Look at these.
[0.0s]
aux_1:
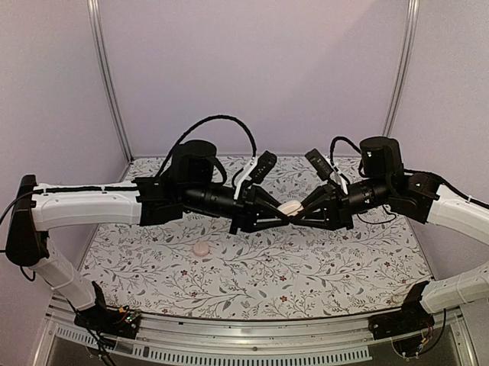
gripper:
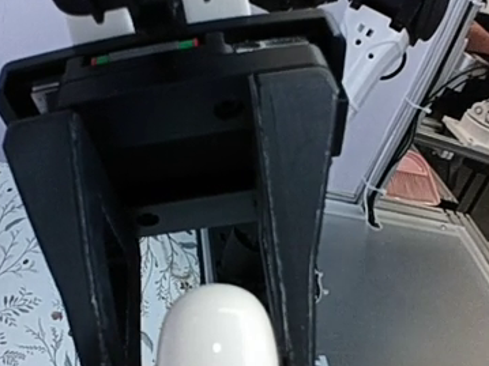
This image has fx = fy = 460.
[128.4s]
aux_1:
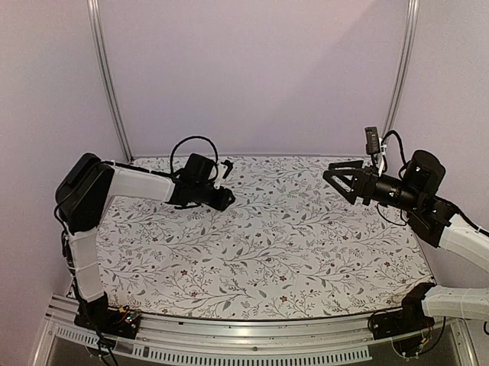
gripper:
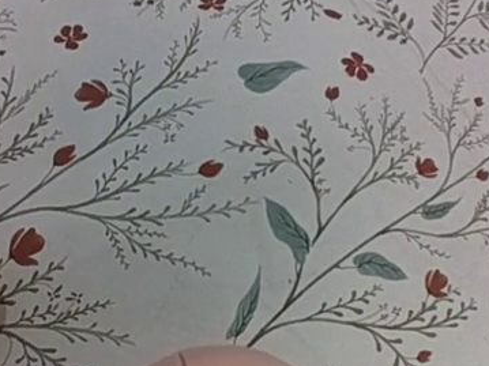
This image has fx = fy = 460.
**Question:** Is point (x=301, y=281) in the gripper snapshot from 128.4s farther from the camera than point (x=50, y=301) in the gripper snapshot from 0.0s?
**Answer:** nope

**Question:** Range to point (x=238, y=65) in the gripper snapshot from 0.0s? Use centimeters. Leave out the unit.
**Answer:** 11.6

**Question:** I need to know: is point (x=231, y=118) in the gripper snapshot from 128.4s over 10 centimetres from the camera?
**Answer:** yep

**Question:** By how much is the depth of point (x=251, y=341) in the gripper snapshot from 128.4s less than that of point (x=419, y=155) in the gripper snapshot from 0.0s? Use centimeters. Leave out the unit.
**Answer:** 79.5

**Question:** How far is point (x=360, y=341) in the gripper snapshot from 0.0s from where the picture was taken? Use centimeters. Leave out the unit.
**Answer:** 51.9

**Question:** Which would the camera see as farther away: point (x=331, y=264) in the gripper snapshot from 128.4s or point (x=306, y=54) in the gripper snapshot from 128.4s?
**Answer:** point (x=306, y=54) in the gripper snapshot from 128.4s

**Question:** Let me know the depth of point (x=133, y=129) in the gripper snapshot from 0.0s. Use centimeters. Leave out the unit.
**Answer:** 12.2

